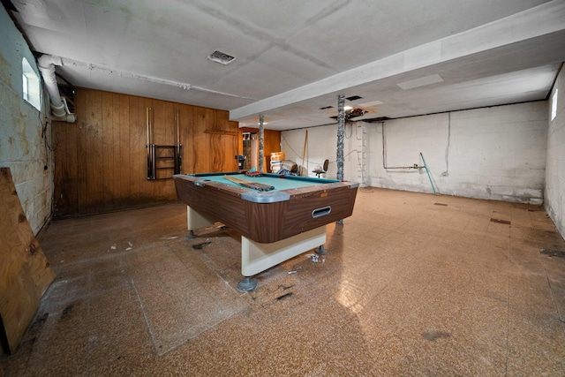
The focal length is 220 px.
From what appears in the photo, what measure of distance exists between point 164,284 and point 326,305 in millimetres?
1345

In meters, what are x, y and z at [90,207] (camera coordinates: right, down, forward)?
(-3.77, 0.38, 4.26)

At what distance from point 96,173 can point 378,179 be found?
7.84 meters

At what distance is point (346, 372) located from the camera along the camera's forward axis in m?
1.08

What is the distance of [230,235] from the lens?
9.91 feet

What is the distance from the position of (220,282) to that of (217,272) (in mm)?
178

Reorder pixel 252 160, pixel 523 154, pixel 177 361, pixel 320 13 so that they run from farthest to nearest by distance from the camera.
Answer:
pixel 252 160 > pixel 523 154 > pixel 320 13 > pixel 177 361

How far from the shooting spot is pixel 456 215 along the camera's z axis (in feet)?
13.4

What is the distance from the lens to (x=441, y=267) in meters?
2.17

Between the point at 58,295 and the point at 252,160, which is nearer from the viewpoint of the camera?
the point at 58,295

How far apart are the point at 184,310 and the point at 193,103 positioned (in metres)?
4.98

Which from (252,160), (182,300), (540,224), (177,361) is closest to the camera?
(177,361)

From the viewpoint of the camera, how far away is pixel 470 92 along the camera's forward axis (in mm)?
4320

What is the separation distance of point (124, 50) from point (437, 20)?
11.8 feet

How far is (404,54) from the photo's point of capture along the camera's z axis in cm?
277

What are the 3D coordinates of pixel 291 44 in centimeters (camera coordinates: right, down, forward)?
(11, -171, 258)

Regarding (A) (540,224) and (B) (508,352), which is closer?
(B) (508,352)

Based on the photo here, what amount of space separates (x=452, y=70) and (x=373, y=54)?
1.07 m

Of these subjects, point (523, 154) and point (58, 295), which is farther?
point (523, 154)

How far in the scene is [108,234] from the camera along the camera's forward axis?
9.99 ft

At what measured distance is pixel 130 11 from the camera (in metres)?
2.04

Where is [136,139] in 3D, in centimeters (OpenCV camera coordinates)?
(-317, -105, 471)

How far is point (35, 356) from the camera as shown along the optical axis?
1146 mm
